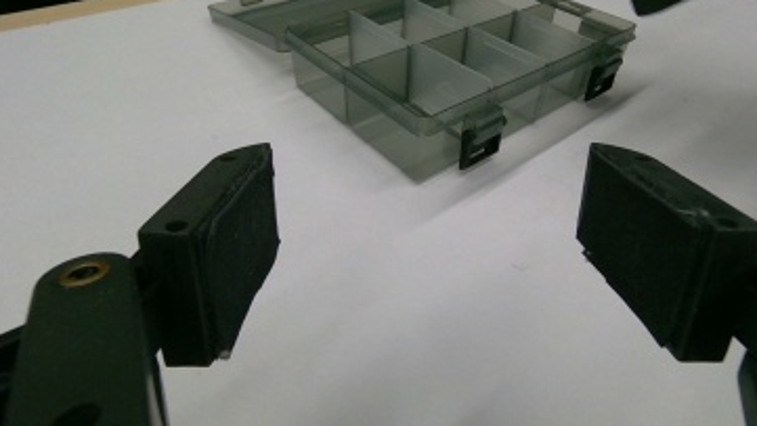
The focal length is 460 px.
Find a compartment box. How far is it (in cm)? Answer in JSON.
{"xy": [426, 91], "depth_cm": 27.0}
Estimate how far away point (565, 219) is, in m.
0.223
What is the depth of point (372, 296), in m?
0.185
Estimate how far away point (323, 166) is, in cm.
24.5
